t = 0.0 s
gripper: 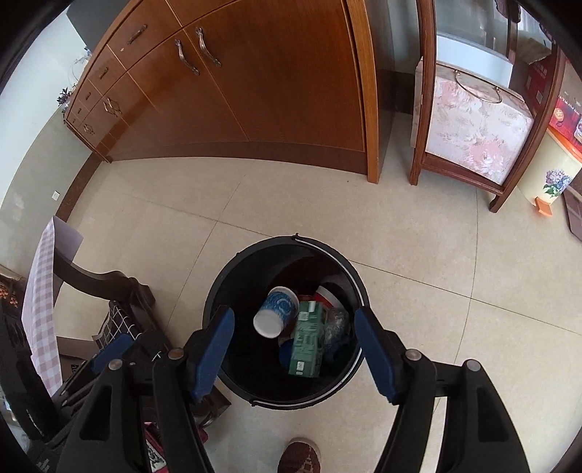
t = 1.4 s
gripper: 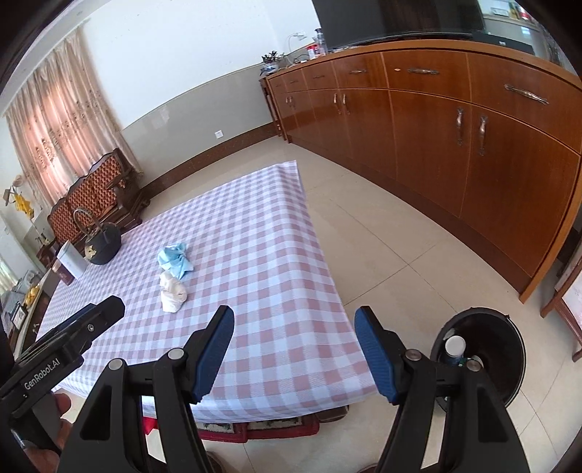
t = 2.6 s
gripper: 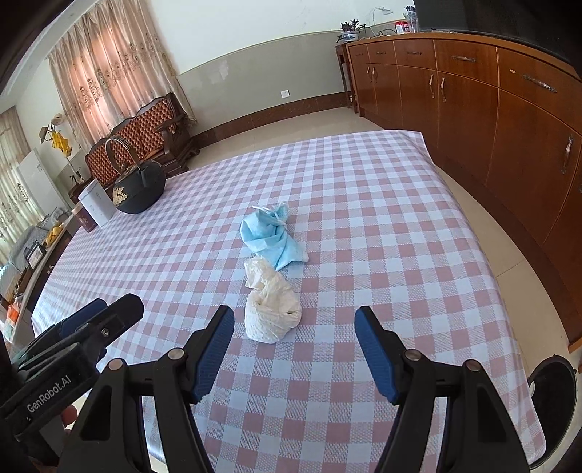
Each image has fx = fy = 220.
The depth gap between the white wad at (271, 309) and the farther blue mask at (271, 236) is 5.0 centimeters.
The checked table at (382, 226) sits 20.7 centimeters from the camera.
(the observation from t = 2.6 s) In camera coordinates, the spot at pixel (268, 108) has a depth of 210.2 centimeters.
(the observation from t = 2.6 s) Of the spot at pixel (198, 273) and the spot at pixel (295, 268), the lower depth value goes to the spot at pixel (295, 268).
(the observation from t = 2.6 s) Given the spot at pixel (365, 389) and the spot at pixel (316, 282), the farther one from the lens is the spot at pixel (316, 282).
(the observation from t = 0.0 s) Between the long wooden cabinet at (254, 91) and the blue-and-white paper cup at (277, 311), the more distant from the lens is the long wooden cabinet.
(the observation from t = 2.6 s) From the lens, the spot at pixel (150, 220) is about 37.4 centimeters away.
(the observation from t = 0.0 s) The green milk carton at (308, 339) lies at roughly 36.5 centimeters from the camera.
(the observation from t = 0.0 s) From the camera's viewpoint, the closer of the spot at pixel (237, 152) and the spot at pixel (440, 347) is the spot at pixel (440, 347).
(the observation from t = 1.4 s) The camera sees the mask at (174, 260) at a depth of 33.0 centimeters.
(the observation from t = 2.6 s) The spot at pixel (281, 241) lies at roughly 20.2 centimeters from the camera.
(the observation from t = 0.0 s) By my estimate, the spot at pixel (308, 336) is 36.7 centimeters from the camera.
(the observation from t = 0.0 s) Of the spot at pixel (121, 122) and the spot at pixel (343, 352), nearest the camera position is the spot at pixel (343, 352).
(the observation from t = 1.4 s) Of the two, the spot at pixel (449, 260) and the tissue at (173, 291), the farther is the spot at pixel (449, 260).
